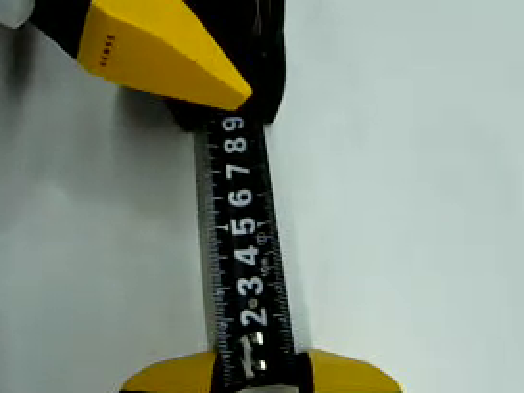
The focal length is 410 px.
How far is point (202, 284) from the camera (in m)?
0.137
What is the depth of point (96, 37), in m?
0.111
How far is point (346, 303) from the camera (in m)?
0.133
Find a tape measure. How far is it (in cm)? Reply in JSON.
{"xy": [242, 252], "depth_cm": 11.6}
